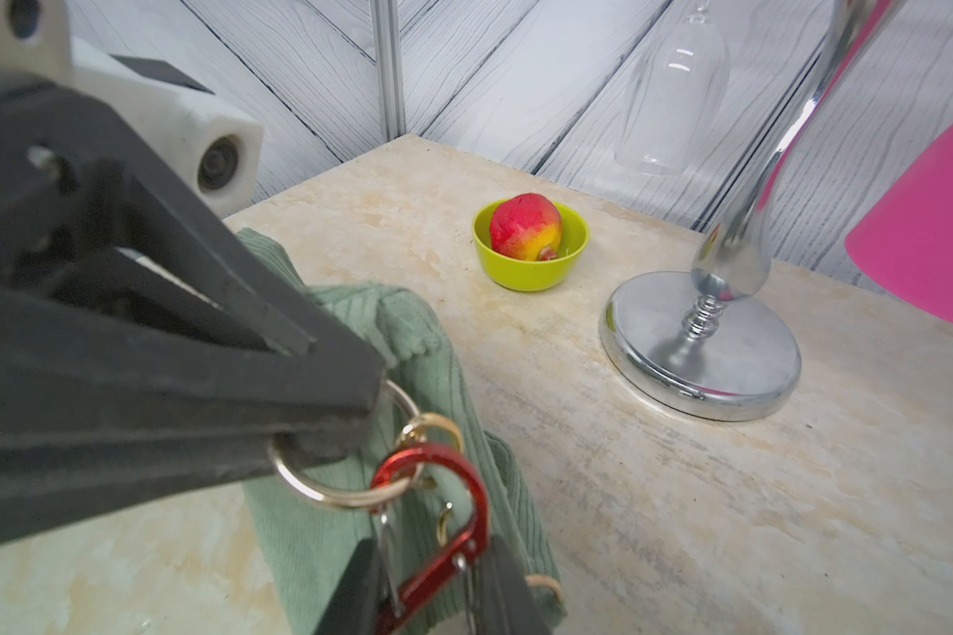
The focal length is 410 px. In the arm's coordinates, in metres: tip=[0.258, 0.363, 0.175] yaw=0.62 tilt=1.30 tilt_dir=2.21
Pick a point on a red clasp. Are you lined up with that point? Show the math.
Red clasp: at (477, 494)
Where the gripper would land if lowered straight down: (428, 542)
Error right in the picture: about 0.010 m
Error up in the picture: about 0.002 m
Picture right, in the arm's axes = (cos(yaw), sin(yaw)) = (cos(0.62), sin(0.62)) = (0.814, 0.581)
Picture up, in the arm's axes = (-sin(yaw), cos(yaw)) = (-0.581, 0.814)
Move = error right * picture right + error up * picture up = 0.010 * (0.814, 0.581) + 0.002 * (-0.581, 0.814) = (0.007, 0.007) m
New position = tip + move = (0.258, 0.363) + (0.007, 0.007) = (0.265, 0.370) m
Distance to move = sqrt(0.007^2 + 0.007^2) = 0.010 m
Lined up (within 0.02 m)? 0.010 < 0.02, so yes
